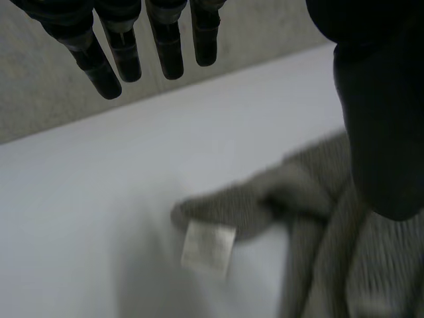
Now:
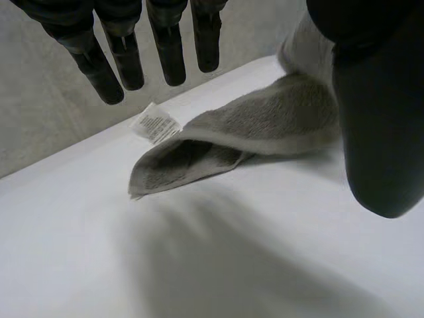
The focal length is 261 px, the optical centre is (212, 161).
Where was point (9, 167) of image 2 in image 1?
[101, 106]
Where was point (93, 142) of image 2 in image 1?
[174, 99]
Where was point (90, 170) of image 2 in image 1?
[177, 127]
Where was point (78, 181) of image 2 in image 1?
[169, 135]
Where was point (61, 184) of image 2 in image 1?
[153, 134]
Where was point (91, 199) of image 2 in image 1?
[185, 154]
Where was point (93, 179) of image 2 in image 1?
[182, 136]
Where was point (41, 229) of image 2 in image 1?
[146, 171]
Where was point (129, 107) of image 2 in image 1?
[207, 70]
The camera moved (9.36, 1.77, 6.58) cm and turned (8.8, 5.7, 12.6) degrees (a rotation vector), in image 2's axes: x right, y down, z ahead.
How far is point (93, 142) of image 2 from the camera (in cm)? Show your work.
Match in image 1: (174, 99)
Lens distortion: small
With the camera's turn undone = (174, 99) rotated by (-8.8, -5.7, -12.6) degrees = (140, 152)
Shift in x = 140 - 93 = 47 px
Pixels from centre = 140 - 212 = -72 px
Depth = (focal length * move right - pixels from centre * move ahead) / shift = (261 * 9.36 - (-72) * 6.58) / 47 = (2442.96 - (-473.76)) / 47 = 2916.72 / 47 = 62.1 cm
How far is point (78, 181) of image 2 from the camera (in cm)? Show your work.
Match in image 1: (169, 135)
Lens distortion: small
With the camera's turn undone = (169, 135) rotated by (-8.8, -5.7, -12.6) degrees = (142, 188)
Shift in x = 142 - 78 = 64 px
Pixels from centre = 142 - 212 = -70 px
Depth = (focal length * move right - pixels from centre * move ahead) / shift = (261 * 9.36 - (-70) * 6.58) / 64 = (2442.96 - (-460.6)) / 64 = 2903.56 / 64 = 45.4 cm
